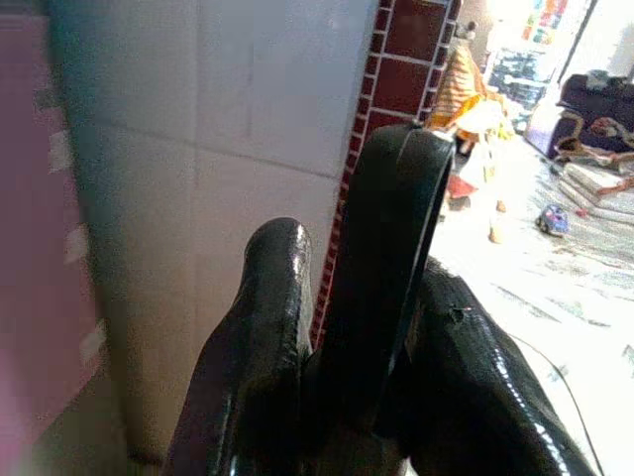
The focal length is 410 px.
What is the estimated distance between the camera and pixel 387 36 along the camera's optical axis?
14.81 inches

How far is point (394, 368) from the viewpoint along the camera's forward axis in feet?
0.220

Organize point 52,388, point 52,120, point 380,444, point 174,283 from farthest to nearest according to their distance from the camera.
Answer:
point 174,283 → point 52,388 → point 52,120 → point 380,444

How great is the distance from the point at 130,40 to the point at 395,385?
0.488m

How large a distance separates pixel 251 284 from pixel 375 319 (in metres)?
0.026

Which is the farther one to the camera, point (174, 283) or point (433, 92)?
point (174, 283)

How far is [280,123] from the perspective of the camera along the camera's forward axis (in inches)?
17.47

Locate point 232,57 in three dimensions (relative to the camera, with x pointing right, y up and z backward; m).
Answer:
(-0.090, 0.188, -0.421)

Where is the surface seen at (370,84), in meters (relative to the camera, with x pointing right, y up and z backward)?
(0.052, 0.151, -0.400)

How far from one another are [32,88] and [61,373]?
310 mm

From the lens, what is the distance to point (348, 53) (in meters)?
0.393

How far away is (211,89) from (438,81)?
24.0 centimetres

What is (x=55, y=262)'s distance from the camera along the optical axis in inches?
16.34

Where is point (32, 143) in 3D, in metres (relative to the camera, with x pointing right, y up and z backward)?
(-0.253, 0.083, -0.356)

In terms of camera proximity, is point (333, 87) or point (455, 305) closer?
point (455, 305)

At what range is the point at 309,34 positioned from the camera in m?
0.393

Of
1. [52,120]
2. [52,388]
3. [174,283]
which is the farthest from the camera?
[174,283]

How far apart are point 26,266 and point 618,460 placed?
1357 mm

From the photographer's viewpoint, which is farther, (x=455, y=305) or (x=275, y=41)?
(x=275, y=41)

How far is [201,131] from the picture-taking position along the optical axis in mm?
469

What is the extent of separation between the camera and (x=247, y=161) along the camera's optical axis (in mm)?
474

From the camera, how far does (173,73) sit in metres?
0.443

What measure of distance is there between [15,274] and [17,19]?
0.701ft
